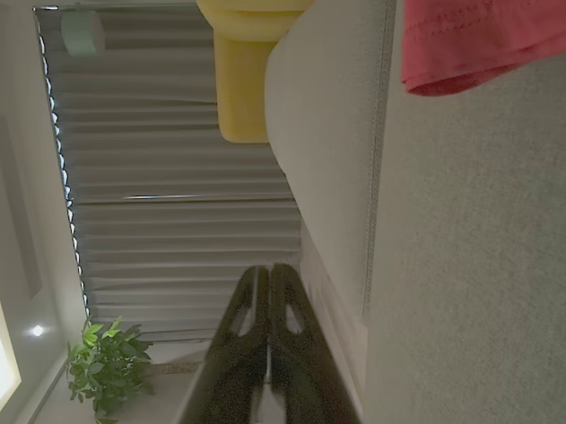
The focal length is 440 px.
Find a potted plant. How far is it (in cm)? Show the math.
Location: (107, 366)
Opposite edges: (68, 375), (145, 370)
Size in the image = sqrt((145 - 68)**2 + (375 - 370)**2) = 77 px
Real size ~ 57.9 cm
Depth = focal length * real size / size in the image = 440 * 57.9 / 77 = 330.9 cm
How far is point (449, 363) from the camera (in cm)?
24.9
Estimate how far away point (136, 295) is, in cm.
412.9
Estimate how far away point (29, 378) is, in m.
3.613
